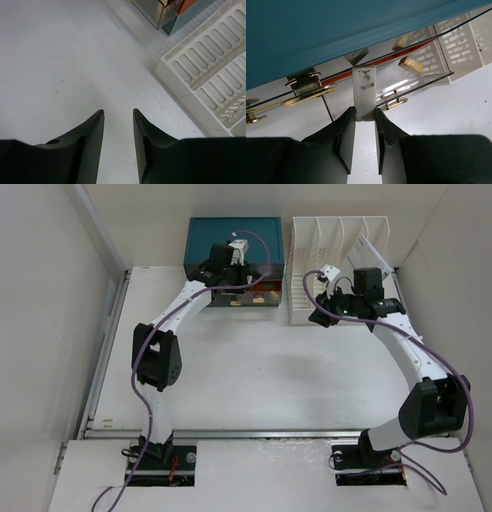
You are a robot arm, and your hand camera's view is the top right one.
How wide is the small tan block at pixel 411,64, for grasping purposes? Answer: 0.7 inches
What depth would a depth sensor at the camera report for the drawer at pixel 415,82? Answer: 13.5 inches
What's the span of the small tan block at pixel 411,64 along its longest direction? Answer: 1.4 inches
